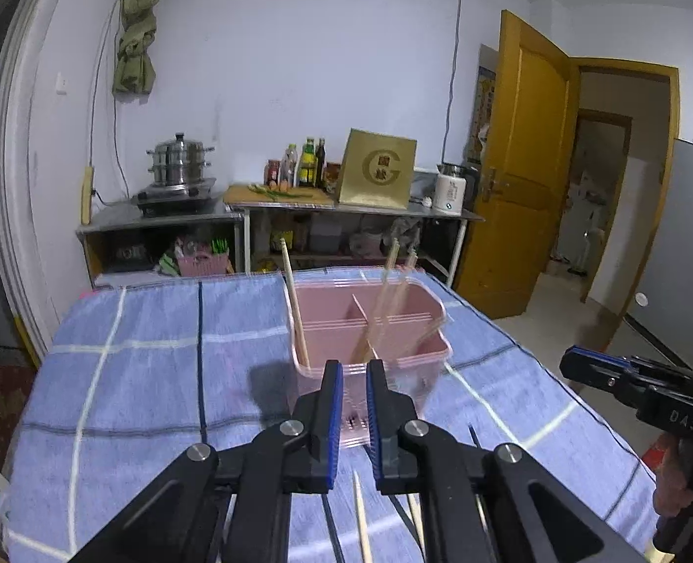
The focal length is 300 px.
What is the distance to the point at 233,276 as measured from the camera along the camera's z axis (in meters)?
0.558

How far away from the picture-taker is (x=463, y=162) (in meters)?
1.740

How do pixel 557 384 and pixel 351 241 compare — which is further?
pixel 351 241

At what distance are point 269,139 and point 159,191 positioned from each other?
0.648m

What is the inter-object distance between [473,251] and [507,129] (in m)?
0.715

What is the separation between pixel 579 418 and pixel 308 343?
0.397 metres

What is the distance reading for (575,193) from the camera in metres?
2.830

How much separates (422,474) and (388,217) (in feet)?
5.393

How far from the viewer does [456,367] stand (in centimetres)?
40.9

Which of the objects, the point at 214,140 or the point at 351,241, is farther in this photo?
the point at 351,241

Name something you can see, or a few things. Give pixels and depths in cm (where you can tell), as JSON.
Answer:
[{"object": "pink divided caddy", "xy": [365, 317]}, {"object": "steamer pot", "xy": [180, 159], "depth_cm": 104.0}, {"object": "cloth-covered table", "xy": [129, 369], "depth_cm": 31.7}]

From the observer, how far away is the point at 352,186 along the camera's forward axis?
120.5 centimetres

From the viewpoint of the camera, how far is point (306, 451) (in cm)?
7.2

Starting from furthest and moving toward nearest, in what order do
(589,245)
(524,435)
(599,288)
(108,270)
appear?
(589,245) → (599,288) → (108,270) → (524,435)

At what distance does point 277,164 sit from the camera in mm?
1448

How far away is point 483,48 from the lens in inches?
54.14

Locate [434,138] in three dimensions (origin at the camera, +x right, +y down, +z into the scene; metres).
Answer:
(0.523, -0.861, 1.623)

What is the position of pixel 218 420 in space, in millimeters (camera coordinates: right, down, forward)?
(-141, 149, 284)
